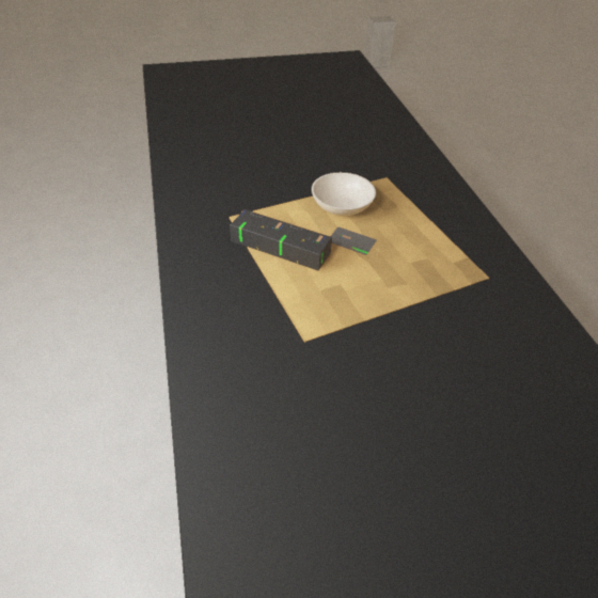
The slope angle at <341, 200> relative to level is 2 deg.
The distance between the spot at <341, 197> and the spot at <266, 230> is 230 millimeters.
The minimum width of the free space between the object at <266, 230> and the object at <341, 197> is 86 millimeters.
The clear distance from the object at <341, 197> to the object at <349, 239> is 24 millimeters.
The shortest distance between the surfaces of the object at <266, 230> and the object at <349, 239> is 29 millimeters.
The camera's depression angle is 46 deg.
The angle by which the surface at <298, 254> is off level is 89 deg.
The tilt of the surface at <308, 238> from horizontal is 0 deg.
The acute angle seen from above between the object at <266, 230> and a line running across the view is 26 deg.
